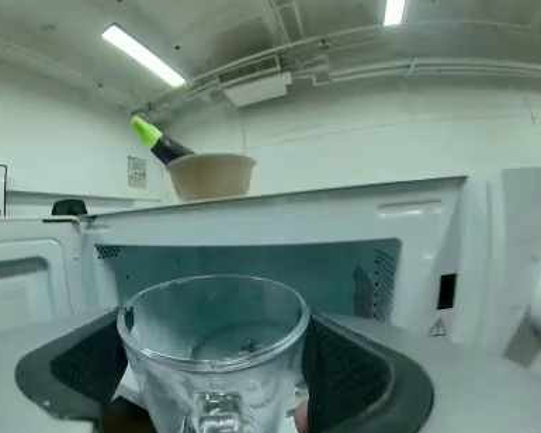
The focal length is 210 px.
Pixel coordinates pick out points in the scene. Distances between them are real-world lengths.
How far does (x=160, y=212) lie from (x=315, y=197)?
0.136m

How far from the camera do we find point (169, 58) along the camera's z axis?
8.259ft

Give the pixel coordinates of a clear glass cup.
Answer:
(214,346)

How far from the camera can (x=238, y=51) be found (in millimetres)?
2811

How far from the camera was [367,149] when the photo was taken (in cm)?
313.0

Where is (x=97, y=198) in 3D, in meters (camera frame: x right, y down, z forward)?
(-2.626, -0.267, 2.573)

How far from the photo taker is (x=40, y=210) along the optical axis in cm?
170.9

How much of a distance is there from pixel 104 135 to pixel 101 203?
1.137 m

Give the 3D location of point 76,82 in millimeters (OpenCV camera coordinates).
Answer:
(-2705, -2016, 1944)

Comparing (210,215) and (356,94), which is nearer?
(210,215)

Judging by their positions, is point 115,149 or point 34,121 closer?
point 34,121

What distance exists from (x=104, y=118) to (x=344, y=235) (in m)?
4.007

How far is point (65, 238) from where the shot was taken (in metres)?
0.166

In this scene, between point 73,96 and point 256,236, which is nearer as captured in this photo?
point 256,236

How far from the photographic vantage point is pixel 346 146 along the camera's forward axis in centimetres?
320.0

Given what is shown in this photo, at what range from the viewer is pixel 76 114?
2.108 meters

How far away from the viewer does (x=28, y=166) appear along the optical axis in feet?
4.947

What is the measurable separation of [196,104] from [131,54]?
2.179 metres
